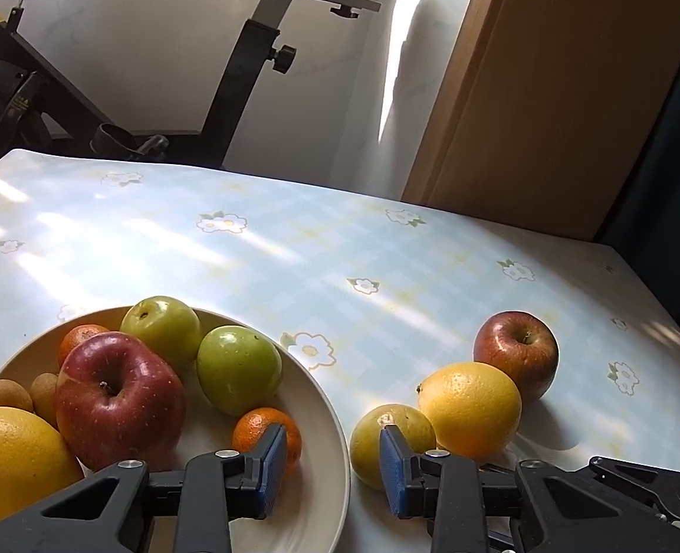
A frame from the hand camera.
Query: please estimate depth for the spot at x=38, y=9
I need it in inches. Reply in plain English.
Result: The spot at x=38, y=9 sits about 28.5in away.
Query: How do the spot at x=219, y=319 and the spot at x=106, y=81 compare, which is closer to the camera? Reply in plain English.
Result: The spot at x=219, y=319 is closer.
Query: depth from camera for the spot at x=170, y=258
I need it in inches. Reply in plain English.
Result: Approximately 12.9in.
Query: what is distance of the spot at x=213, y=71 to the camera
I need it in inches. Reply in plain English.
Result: Around 36.7in.
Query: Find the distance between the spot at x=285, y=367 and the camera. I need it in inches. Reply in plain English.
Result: Somewhere near 9.4in.
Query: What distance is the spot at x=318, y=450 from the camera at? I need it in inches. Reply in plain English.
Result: About 8.3in.
